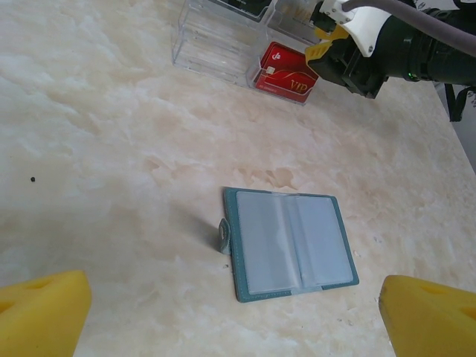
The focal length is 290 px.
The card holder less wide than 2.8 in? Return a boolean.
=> false
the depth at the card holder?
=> 11.4 in
